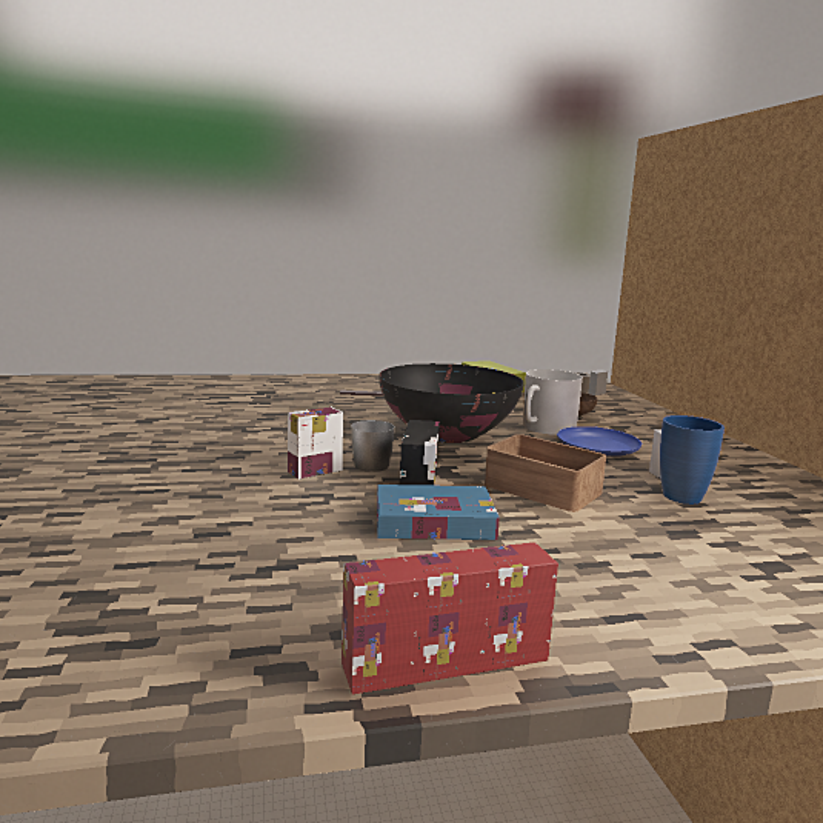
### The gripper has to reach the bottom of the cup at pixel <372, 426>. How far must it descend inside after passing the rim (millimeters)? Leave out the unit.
55

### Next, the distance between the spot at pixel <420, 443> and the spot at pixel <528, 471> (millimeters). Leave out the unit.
141

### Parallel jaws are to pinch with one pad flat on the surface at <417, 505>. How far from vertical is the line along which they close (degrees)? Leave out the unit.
0

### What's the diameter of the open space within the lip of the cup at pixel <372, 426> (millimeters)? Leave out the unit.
58

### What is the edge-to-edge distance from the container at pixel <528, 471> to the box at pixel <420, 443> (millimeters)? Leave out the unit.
66

